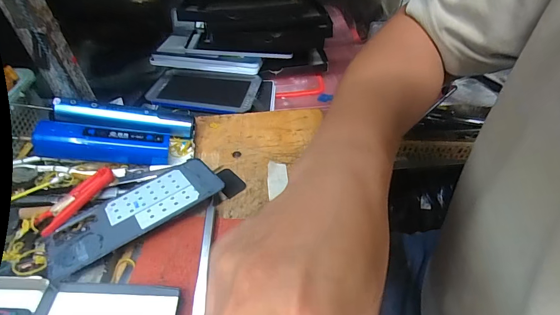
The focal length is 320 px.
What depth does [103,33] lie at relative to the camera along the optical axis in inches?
30.71

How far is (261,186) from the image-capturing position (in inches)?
14.33

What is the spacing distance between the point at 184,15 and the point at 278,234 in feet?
1.42

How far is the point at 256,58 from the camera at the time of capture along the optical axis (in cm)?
54.2

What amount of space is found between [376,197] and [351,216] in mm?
23

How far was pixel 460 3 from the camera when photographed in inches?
10.53

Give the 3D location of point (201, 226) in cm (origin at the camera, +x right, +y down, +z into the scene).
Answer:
(-7.7, 6.8, 31.8)

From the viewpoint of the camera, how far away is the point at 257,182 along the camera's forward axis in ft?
1.21

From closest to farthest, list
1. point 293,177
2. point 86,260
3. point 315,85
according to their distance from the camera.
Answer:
point 293,177 < point 86,260 < point 315,85

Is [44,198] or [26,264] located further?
[44,198]

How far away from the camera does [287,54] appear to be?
542 mm

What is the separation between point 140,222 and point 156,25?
2.228 ft

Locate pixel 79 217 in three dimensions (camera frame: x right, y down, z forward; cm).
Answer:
(-19.6, 5.9, 31.6)

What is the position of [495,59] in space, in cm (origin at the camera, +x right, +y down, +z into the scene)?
(18.6, -8.5, 28.0)

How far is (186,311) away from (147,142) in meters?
0.19

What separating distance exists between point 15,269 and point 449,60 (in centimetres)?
43.5

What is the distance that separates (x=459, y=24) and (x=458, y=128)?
0.34 metres

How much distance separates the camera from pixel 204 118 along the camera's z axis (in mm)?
448

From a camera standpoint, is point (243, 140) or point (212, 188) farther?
point (243, 140)

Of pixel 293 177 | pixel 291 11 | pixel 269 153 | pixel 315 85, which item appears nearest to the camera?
pixel 293 177

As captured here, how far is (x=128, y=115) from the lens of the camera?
386mm

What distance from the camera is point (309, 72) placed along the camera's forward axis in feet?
1.83

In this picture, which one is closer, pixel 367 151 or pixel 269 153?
pixel 367 151
